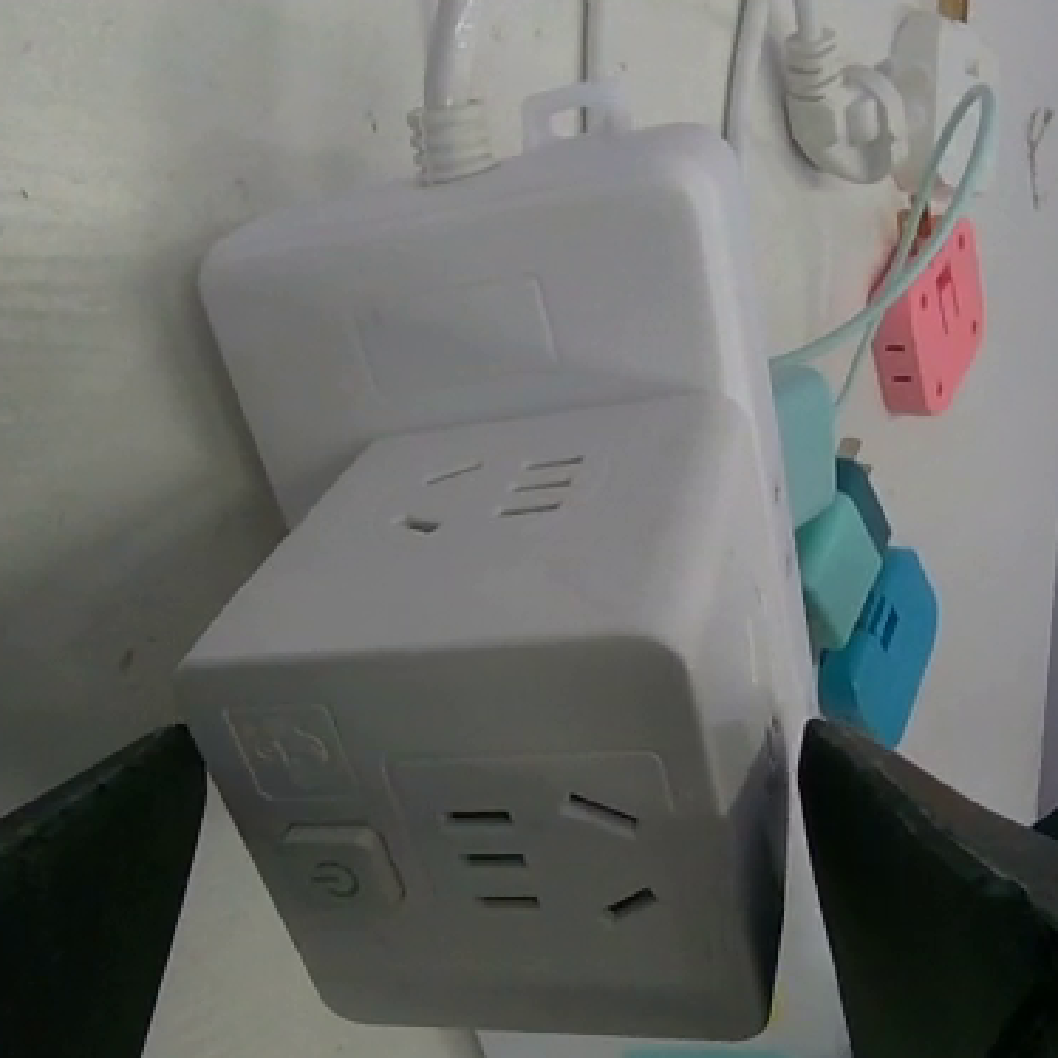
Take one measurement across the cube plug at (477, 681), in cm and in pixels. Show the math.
Real span ≈ 7.8 cm
Edges: (455, 426), (509, 1029)
Apparent span = √((509 - 455)² + (1029 - 426)²) = 605 px
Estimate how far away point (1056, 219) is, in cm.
53.6
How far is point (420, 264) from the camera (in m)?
0.147
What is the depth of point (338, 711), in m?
0.113
